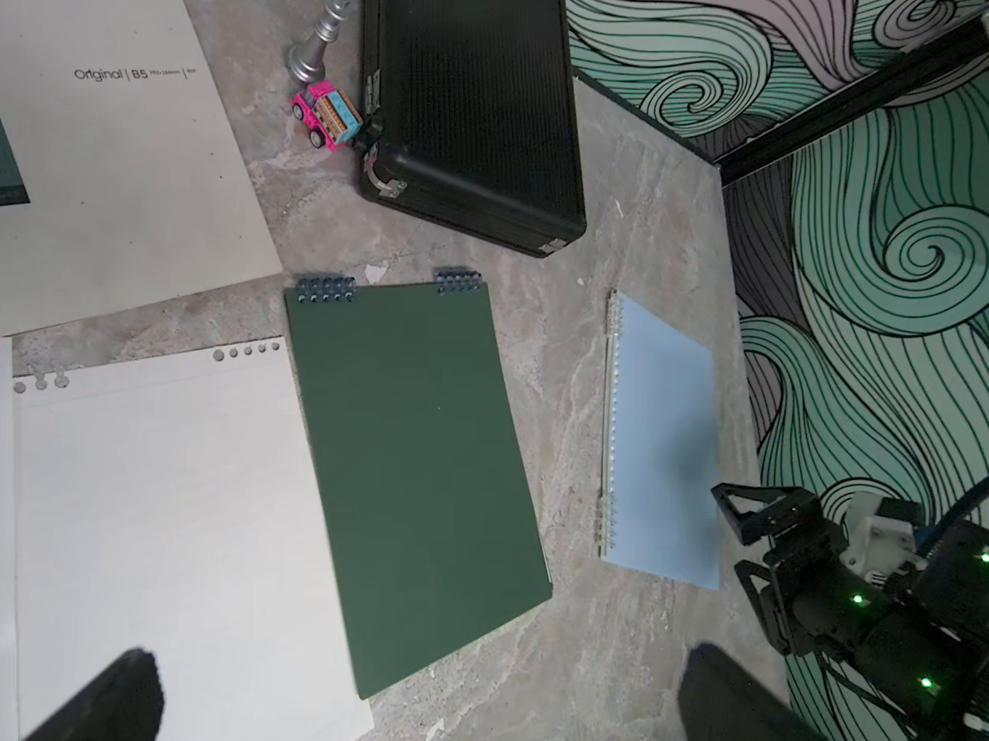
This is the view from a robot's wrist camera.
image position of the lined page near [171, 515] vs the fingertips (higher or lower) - higher
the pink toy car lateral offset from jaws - left 7 cm
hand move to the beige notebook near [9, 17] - left 24 cm, up 12 cm, forward 31 cm
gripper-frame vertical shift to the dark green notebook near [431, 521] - down 19 cm
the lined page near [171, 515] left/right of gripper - left
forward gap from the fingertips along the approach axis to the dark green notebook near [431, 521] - 24 cm
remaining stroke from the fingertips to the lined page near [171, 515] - 18 cm
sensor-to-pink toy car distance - 39 cm
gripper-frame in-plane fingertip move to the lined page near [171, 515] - left 14 cm, down 12 cm
